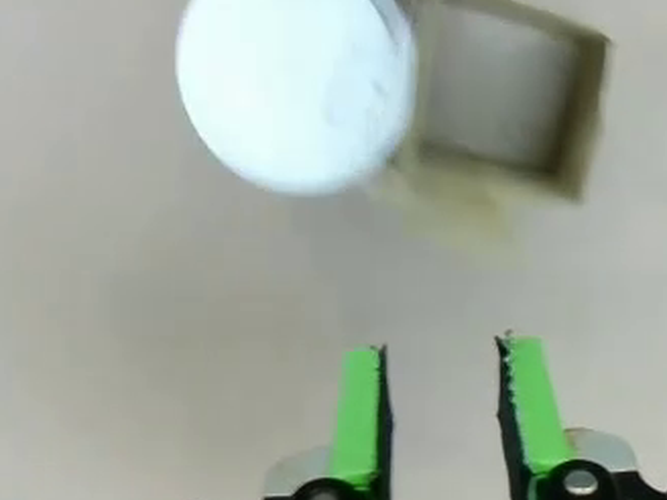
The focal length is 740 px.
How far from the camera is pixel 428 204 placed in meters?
0.437

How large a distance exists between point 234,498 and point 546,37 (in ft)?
1.209

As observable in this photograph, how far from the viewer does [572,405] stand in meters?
0.453

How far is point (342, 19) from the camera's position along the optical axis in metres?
0.244

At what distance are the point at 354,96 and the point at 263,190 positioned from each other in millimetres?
201

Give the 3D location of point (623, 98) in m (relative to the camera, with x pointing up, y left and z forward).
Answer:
(0.090, -0.171, 0.408)

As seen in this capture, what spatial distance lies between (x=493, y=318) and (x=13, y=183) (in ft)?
1.075

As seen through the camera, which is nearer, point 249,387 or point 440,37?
point 440,37

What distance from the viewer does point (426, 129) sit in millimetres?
427

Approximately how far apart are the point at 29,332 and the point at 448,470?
0.996 feet

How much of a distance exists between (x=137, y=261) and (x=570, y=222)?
0.898ft

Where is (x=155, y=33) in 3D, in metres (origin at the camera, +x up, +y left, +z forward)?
(0.132, 0.112, 0.435)

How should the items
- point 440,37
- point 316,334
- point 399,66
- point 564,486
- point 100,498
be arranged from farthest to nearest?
point 100,498 → point 316,334 → point 440,37 → point 399,66 → point 564,486

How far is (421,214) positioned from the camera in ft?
1.439

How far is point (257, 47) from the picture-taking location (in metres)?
0.252

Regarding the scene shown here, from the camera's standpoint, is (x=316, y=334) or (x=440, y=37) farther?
(x=316, y=334)

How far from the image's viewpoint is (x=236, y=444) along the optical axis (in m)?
0.488

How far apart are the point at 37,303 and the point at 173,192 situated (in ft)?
0.434

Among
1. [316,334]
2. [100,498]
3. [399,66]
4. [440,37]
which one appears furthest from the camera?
[100,498]

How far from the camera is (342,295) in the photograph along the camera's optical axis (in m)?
0.455

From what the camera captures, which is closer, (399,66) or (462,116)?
(399,66)

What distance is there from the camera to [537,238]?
1.419 ft

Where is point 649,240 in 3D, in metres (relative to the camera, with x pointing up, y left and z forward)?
(0.004, -0.193, 0.424)
